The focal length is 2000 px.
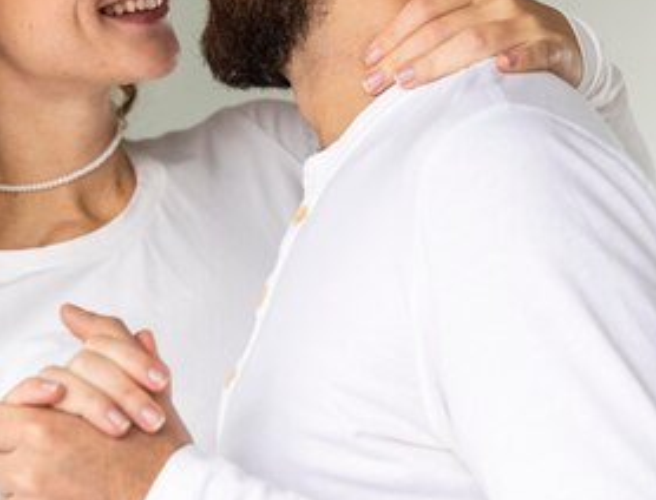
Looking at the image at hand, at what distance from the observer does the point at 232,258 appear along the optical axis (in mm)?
2110

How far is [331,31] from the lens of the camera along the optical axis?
1.57 metres

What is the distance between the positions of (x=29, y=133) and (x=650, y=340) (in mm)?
1047

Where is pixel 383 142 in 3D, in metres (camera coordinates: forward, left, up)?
(1.46, -0.04, 0.08)

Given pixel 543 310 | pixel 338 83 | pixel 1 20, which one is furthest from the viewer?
pixel 1 20

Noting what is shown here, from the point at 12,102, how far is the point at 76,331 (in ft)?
2.40

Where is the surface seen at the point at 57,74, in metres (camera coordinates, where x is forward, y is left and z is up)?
(2.05, 0.28, 0.18)

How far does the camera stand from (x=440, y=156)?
4.38ft

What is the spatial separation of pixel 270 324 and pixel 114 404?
154mm

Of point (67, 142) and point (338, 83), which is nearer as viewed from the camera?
point (338, 83)

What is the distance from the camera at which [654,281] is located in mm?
1271

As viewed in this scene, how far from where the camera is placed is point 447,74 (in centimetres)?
147

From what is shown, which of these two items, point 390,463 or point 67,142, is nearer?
point 390,463

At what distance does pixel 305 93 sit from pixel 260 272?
20.6 inches

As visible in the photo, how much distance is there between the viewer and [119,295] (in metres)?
2.06

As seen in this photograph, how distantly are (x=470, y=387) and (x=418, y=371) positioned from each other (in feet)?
0.26

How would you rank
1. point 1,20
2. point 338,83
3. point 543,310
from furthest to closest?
point 1,20
point 338,83
point 543,310

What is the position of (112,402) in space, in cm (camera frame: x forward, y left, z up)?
(139, 15, -11)

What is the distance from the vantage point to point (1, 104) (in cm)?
215

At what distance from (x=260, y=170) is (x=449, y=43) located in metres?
0.76

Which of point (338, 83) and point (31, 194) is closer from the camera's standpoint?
point (338, 83)

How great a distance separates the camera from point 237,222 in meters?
2.15

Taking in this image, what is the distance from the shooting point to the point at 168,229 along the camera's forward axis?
2.12 m
